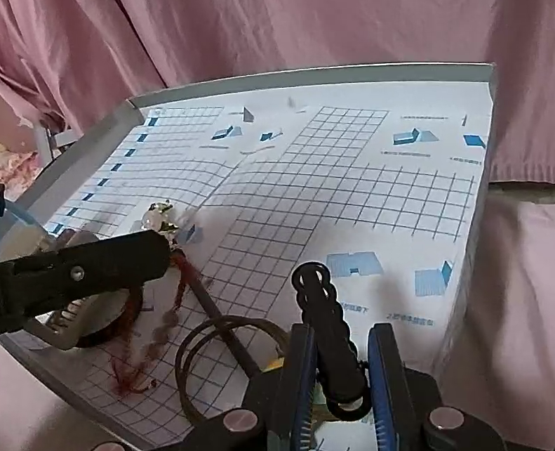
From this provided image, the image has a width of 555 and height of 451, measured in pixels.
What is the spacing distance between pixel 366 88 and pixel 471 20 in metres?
0.404

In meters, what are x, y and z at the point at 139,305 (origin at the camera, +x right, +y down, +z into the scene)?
(-0.074, 0.041, 0.217)

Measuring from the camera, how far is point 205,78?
2.669 feet

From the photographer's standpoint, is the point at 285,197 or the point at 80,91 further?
the point at 80,91

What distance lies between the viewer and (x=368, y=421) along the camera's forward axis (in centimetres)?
13.2

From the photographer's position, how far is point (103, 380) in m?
0.188

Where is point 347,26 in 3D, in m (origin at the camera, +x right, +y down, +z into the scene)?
(0.111, -0.340, 0.674)

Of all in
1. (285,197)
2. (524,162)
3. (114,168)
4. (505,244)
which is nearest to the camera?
(505,244)

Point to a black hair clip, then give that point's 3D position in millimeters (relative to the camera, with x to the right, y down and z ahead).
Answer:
[321,300], at (14, 24, 134)

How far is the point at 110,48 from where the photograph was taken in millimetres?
755

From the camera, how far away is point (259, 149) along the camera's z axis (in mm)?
290

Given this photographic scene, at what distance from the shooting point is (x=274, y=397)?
0.288ft

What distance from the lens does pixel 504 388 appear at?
0.122 meters

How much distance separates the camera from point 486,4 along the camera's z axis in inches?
20.15

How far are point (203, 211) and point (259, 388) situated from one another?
178 mm

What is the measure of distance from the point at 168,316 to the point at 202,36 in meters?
0.710

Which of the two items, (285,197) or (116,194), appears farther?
(116,194)

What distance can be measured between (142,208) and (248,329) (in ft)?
0.483
